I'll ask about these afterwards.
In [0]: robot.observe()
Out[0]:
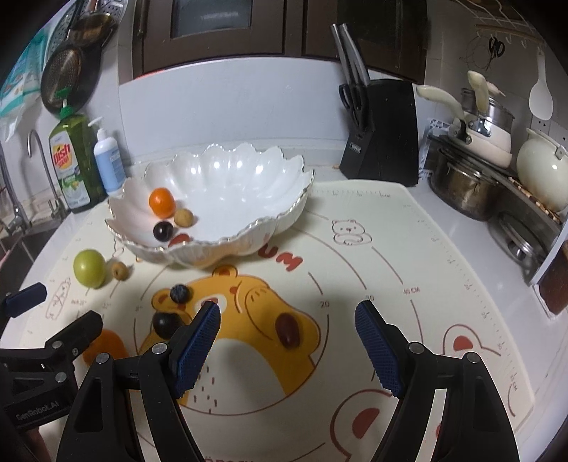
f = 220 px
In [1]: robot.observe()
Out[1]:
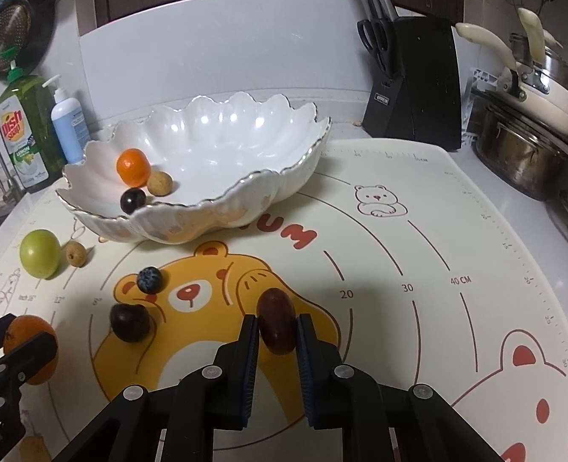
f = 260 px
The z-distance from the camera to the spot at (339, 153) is 34 centimeters.
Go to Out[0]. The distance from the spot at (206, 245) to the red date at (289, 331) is 10 centimeters.
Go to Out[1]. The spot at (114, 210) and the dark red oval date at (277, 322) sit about 22 centimeters from each other.
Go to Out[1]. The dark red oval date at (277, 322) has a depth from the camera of 11 centimeters.
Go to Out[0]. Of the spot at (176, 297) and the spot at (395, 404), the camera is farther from the spot at (176, 297).
